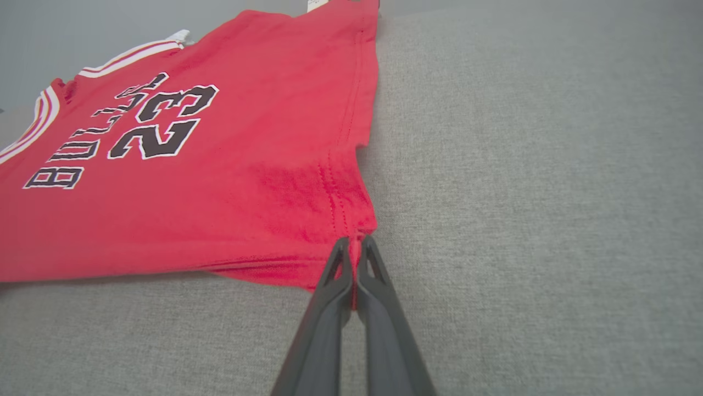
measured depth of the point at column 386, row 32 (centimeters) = 23.9
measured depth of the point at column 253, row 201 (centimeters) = 15.9
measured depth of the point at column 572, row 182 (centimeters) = 13.3
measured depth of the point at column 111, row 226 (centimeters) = 17.1
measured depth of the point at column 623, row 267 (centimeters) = 11.3
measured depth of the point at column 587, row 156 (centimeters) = 13.8
